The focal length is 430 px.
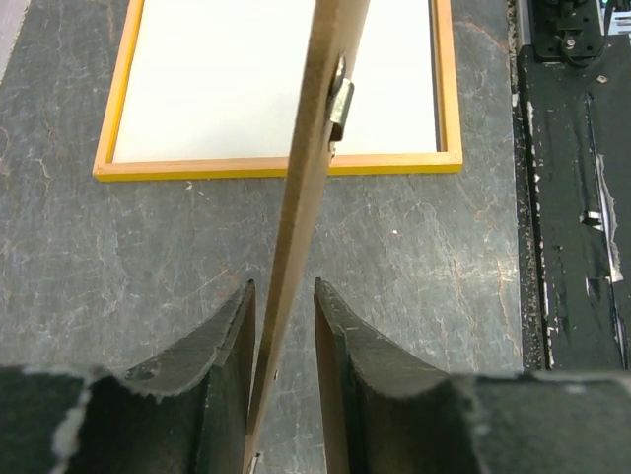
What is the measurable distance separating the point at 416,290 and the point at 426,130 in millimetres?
184

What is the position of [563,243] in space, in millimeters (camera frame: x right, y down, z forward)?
(250, 7, 444)

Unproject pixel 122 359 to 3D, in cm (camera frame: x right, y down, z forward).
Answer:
(-21.2, 13.5, 45.6)

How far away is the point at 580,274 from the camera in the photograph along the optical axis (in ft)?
1.418

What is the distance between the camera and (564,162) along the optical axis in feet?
1.540

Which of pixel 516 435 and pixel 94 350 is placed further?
pixel 94 350

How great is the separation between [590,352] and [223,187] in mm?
414

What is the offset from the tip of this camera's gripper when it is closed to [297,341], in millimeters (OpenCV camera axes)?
(-9, 89, 294)

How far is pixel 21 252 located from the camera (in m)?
0.511

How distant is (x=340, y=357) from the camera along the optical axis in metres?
0.086

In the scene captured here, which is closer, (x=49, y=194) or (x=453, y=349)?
(x=453, y=349)

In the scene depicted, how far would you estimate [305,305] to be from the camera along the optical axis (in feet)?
1.488

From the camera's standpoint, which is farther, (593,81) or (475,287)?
(593,81)

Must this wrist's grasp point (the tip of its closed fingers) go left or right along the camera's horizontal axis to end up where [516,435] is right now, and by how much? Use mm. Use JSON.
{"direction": "right", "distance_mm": 25}

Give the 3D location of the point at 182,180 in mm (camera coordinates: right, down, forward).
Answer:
(-163, -70, 517)

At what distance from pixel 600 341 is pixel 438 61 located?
1.134 ft

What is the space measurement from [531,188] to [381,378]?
46.0 centimetres

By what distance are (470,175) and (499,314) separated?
6.00 inches

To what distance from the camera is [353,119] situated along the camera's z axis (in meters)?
0.510

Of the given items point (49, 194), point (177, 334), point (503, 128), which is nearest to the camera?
point (177, 334)

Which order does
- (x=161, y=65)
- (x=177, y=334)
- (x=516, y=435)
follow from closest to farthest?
(x=516, y=435) → (x=177, y=334) → (x=161, y=65)

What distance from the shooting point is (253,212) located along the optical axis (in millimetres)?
493

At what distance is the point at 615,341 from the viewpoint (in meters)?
0.410

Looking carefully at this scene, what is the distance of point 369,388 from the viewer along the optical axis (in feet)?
0.209

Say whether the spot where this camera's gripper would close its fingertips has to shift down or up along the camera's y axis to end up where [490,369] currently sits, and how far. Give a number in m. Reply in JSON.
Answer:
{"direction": "down", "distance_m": 0.108}

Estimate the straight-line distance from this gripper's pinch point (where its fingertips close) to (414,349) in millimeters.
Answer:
314

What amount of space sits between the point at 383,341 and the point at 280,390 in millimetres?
363
